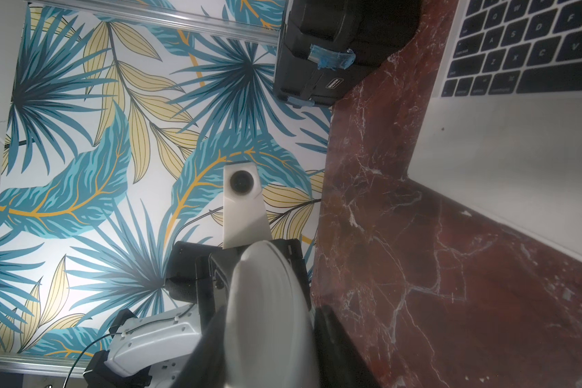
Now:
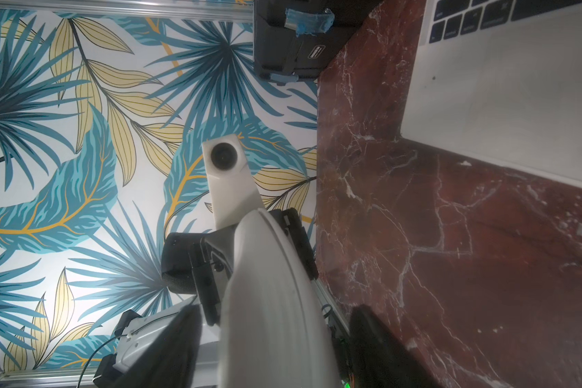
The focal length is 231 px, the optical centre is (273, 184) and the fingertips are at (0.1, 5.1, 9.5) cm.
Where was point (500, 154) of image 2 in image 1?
[498, 211]
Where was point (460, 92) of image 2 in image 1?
[466, 147]
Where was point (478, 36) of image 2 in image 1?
[485, 99]
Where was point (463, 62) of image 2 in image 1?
[471, 120]
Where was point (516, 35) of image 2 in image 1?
[520, 106]
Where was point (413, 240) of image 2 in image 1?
[410, 278]
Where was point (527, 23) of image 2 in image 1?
[531, 98]
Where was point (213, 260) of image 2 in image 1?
[215, 277]
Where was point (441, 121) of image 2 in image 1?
[446, 170]
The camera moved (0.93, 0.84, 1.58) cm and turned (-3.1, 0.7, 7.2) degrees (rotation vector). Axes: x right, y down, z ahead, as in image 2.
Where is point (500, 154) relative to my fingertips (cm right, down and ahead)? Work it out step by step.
Same point in image 1: (498, 211)
Lens distortion: small, but non-square pixels can throw off triangulation
Depth ≈ 17.7 cm
Right of the camera ≈ 17.4 cm
Down from the camera ≈ -2.1 cm
Offset = (right, down, depth) − fingertips = (17.4, -2.1, 17.7) − (0.1, 5.1, 9.5) = (17.3, -7.2, 8.2) cm
Between the fingers? no
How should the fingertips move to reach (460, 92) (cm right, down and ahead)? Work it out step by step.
Same point in image 1: (466, 147)
Lens distortion: small, but non-square pixels can throw off triangulation
Depth ≈ 20.9 cm
Right of the camera ≈ 17.0 cm
Down from the camera ≈ -7.7 cm
Offset = (right, down, depth) − fingertips = (17.0, -7.7, 20.9) − (0.1, 5.1, 9.5) = (16.9, -12.8, 11.4) cm
Between the fingers? no
